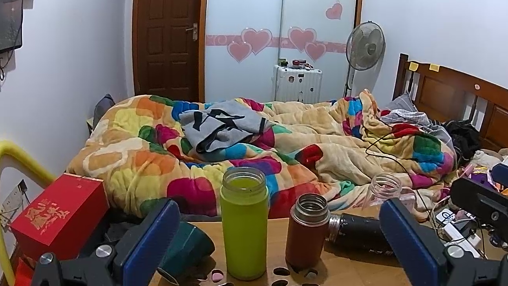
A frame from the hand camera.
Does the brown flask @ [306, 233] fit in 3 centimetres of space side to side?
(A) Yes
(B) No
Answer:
(B)
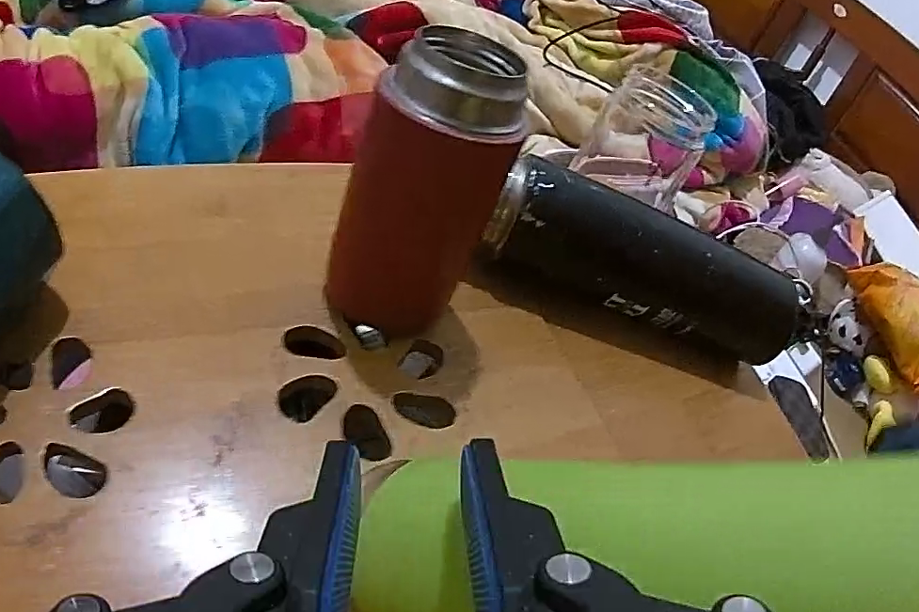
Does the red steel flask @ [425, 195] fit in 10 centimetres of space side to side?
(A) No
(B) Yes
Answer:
(B)
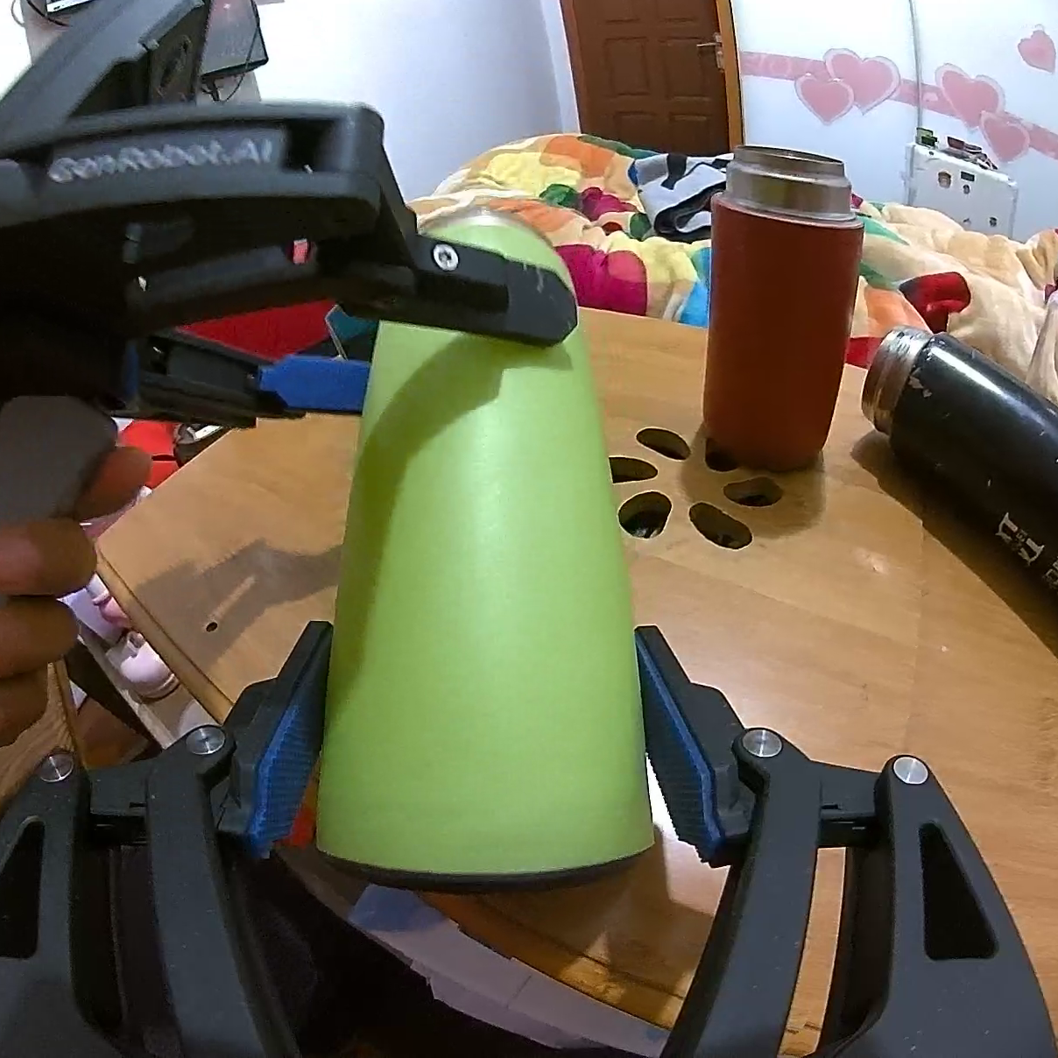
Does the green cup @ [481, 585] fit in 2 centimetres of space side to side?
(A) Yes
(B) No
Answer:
(B)
